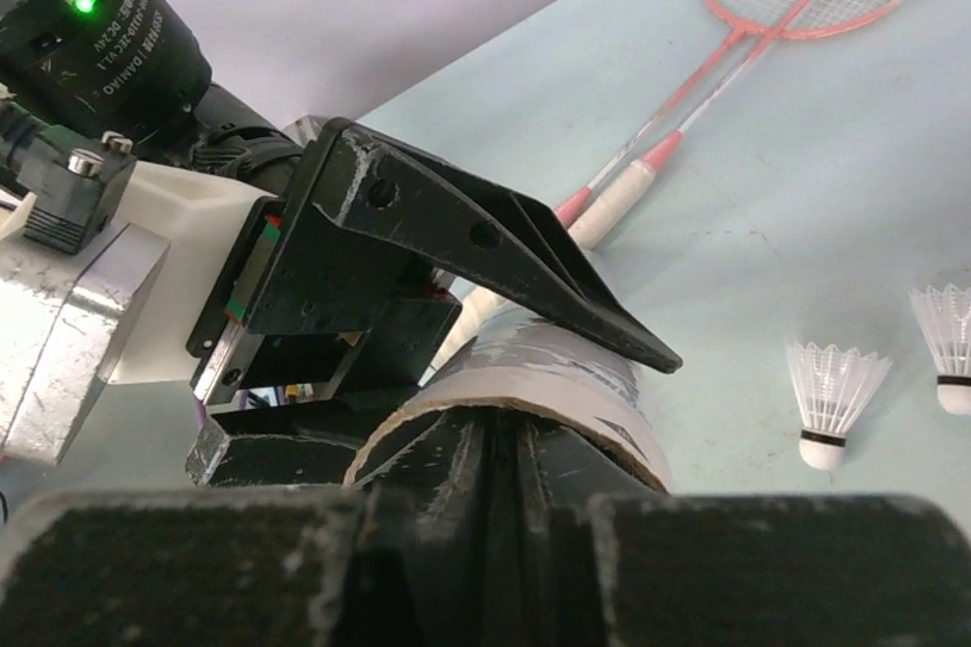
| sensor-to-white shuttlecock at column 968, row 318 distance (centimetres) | 36 |
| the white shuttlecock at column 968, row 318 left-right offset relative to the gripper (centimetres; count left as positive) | -29 |
